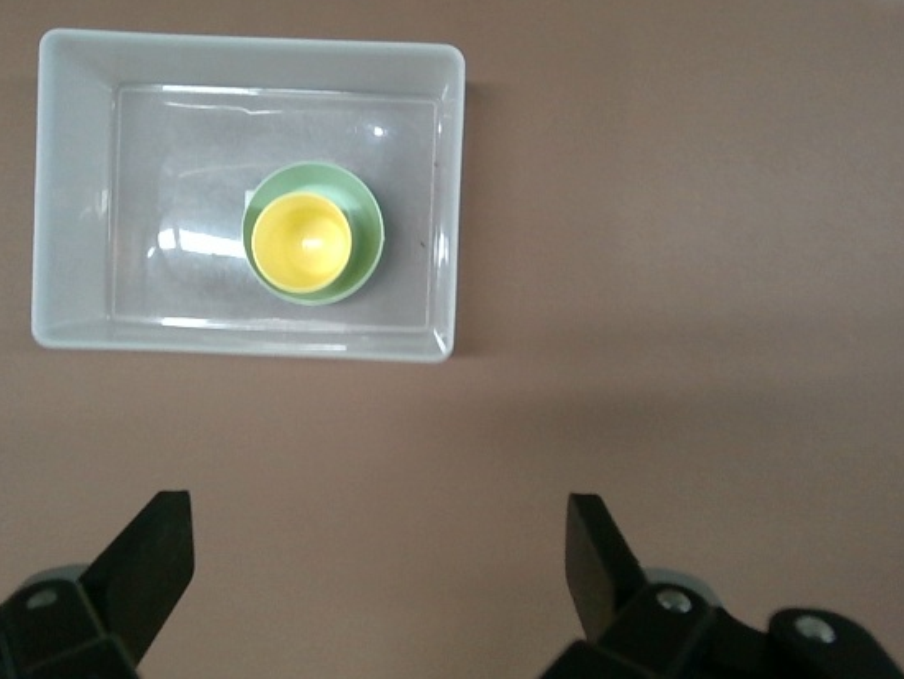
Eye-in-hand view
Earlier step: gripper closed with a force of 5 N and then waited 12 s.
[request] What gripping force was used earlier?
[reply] The gripper closed with a force of 5 N.
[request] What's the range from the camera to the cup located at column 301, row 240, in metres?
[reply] 0.506 metres.
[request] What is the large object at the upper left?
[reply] It is a translucent white plastic bin.
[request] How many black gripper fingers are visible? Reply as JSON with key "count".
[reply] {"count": 2}
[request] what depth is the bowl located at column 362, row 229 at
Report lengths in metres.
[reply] 0.553 metres.
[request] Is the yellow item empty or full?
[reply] Empty
